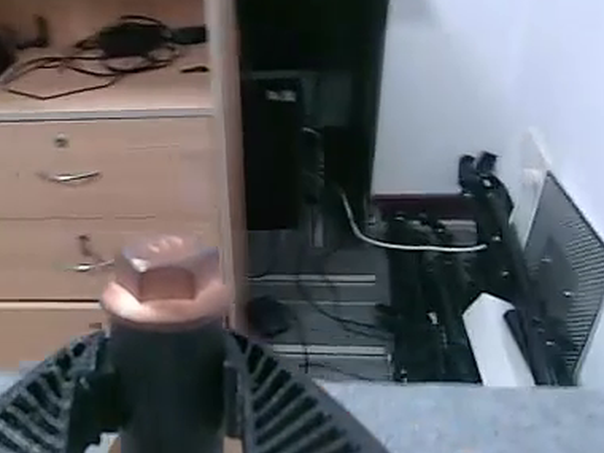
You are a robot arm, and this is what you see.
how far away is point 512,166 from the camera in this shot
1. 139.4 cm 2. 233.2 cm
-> 1.
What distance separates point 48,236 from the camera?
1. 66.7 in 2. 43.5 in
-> 2.
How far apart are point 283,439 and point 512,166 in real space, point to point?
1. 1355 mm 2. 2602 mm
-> 1.
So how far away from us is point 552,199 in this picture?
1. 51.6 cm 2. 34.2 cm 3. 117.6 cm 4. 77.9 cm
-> 3.
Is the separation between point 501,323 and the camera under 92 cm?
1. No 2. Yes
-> 1.
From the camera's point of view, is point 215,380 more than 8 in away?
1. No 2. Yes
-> 1.
